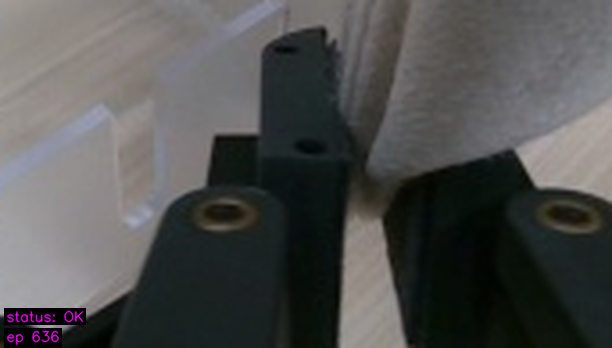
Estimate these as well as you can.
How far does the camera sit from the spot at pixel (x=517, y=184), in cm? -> Approximately 8.8 centimeters
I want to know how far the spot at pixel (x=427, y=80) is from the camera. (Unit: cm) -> Approximately 8.2 centimeters
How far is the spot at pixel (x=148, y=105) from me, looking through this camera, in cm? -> Approximately 20.5 centimeters
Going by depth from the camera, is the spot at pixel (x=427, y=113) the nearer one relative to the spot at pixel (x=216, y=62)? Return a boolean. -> True
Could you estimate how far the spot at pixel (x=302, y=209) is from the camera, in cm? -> Approximately 8.5 centimeters
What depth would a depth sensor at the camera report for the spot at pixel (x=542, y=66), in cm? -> Approximately 8.3 centimeters
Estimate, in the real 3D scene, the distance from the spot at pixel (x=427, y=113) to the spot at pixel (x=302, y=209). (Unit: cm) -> Approximately 1.7 centimeters
